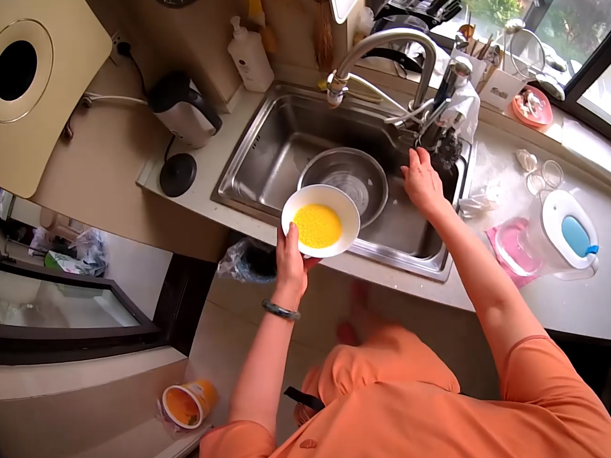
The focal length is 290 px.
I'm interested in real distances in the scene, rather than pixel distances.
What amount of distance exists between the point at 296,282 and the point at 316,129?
0.908 m

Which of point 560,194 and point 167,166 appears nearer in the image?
point 560,194

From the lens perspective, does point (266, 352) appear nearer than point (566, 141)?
Yes

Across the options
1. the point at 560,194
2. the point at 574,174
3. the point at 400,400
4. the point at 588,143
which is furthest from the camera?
the point at 574,174

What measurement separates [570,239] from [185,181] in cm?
99.4

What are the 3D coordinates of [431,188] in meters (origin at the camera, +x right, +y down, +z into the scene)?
(0.235, -0.074, 0.496)

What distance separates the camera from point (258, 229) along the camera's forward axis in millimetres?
754

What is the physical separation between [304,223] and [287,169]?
0.505 m

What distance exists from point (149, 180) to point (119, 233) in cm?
24.6

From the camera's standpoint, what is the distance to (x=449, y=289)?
0.647 metres

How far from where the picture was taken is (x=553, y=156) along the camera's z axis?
64.9cm

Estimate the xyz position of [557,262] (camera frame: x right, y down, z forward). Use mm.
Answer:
(600, 100, 492)

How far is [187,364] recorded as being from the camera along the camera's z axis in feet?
4.801

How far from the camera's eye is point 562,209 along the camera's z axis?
15.77 inches

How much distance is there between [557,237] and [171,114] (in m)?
0.958

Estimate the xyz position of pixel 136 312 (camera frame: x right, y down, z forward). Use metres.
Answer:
(-1.088, 0.537, 1.531)

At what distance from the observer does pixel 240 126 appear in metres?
0.835

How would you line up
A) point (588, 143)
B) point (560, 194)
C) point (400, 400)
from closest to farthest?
1. point (400, 400)
2. point (560, 194)
3. point (588, 143)

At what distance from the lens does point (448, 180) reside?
2.384 feet

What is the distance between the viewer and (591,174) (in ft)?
1.941

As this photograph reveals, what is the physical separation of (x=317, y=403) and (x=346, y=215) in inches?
14.06

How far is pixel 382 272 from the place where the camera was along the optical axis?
67.7cm
